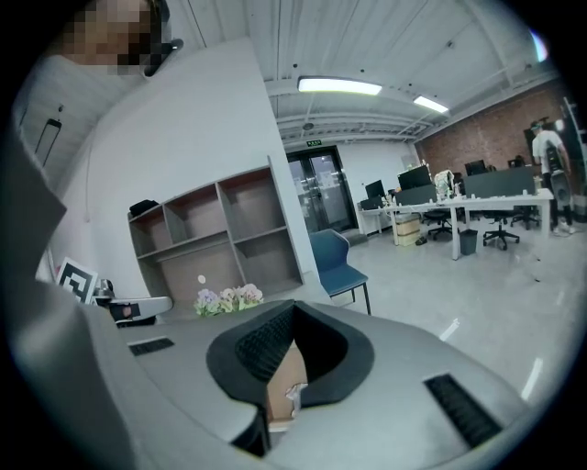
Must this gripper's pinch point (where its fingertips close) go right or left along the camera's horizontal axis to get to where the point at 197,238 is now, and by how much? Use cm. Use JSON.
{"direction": "left", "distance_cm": 43.8}

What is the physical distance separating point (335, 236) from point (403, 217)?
1762 millimetres

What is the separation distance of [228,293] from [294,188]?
23.58 inches

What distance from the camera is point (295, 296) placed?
540mm

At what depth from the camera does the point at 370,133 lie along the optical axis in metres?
2.99

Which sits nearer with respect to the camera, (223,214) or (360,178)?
(223,214)

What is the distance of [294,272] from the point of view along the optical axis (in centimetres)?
74.1

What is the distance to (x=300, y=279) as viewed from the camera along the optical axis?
66.0 cm

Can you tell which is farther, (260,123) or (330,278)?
(330,278)

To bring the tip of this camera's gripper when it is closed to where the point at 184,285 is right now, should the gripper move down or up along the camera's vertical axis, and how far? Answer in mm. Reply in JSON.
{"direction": "down", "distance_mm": 277}

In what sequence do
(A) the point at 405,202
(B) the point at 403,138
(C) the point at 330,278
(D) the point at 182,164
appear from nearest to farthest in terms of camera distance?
1. (D) the point at 182,164
2. (C) the point at 330,278
3. (A) the point at 405,202
4. (B) the point at 403,138

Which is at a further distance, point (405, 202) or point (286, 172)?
point (405, 202)

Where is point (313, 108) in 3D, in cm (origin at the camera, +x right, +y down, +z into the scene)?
(34.8, -223.1, 198.7)

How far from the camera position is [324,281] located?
3.896ft

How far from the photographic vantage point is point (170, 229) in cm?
54.4

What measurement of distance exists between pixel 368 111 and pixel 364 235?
114.49 inches

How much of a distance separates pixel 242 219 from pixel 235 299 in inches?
15.53

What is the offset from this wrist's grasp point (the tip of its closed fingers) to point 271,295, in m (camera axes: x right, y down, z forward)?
(-0.098, 0.234, 0.488)

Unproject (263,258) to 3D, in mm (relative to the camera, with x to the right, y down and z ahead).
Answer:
(-164, 141, 731)

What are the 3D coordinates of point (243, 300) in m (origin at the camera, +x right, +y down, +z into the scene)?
(-0.196, 0.265, 0.487)

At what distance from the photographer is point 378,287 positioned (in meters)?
1.43

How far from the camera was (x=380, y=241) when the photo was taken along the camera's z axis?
2906mm

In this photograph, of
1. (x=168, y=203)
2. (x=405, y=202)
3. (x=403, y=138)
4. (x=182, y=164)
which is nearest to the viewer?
(x=168, y=203)

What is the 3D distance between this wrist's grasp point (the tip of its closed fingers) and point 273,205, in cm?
64.3

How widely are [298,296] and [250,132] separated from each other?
2.867 feet

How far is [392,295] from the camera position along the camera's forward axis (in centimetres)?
122.0

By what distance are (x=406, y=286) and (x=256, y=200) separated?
174.3 cm
